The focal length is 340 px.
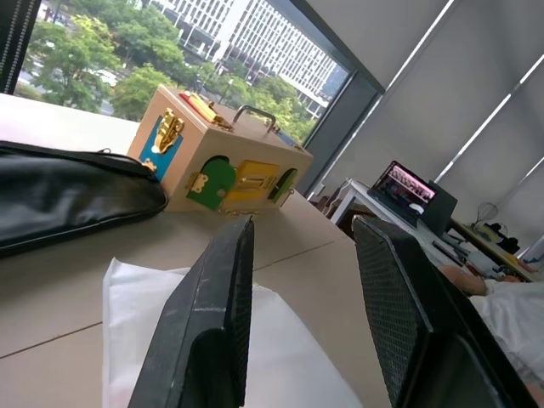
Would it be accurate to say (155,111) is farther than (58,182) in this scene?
Yes

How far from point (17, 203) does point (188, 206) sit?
23.0 cm

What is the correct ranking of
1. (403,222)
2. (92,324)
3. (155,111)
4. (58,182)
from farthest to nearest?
(403,222) > (155,111) > (58,182) > (92,324)

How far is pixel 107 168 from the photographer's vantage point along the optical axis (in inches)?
17.01

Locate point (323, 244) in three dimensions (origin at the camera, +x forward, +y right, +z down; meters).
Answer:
(0.700, 0.104, 0.082)

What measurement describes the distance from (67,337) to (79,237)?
0.407ft

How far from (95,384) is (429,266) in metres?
0.244

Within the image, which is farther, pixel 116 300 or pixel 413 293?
pixel 116 300

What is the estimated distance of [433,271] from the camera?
7.0 cm

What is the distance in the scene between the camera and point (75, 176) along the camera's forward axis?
1.270 ft

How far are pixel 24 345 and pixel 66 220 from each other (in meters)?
0.136

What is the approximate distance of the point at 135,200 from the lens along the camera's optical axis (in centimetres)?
42.3

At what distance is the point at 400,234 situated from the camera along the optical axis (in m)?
0.083

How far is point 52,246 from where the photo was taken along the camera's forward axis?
0.309 m

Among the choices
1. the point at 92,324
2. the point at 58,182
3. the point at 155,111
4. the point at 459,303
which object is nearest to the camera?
the point at 459,303

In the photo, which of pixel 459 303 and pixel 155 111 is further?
pixel 155 111

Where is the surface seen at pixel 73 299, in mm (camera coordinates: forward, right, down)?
(269, -162, 77)

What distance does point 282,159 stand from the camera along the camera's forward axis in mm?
619

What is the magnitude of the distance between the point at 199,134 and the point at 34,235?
0.230 m

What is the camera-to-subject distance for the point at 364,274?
0.093 metres

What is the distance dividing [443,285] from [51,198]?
1.236 feet

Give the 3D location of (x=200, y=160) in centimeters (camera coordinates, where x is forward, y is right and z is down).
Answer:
(47.2, -10.2, -6.3)

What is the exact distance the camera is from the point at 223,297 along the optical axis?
2.54 inches
